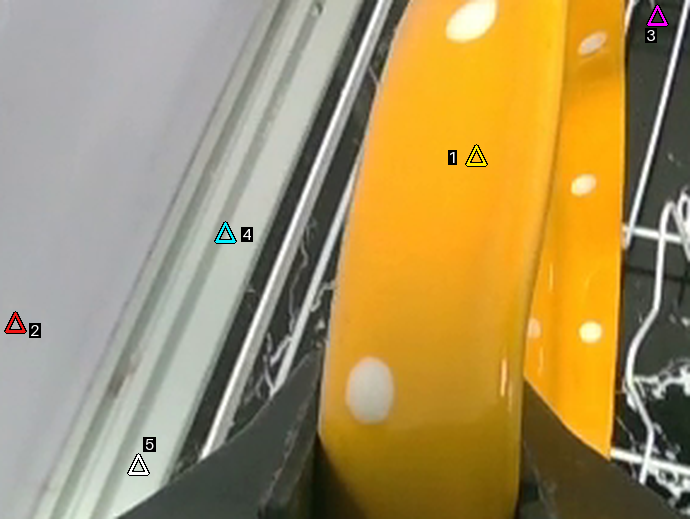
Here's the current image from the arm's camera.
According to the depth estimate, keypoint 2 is 19.1 in from the camera.
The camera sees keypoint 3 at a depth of 20.6 in.
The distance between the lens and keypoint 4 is 22.0 in.
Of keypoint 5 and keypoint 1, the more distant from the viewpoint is keypoint 5.
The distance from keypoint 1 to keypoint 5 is 16.8 in.
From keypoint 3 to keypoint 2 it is 15.1 in.
